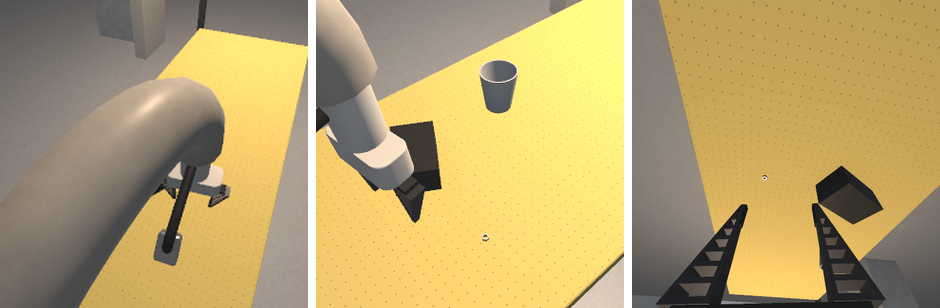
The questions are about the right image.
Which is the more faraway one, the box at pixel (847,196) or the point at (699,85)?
the box at pixel (847,196)
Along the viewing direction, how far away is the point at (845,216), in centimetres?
about 30.2 cm
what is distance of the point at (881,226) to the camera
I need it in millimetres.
about 407 mm
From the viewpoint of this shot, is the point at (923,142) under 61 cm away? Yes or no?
yes
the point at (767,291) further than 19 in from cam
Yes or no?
yes
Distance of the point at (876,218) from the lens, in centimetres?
about 38.6 cm
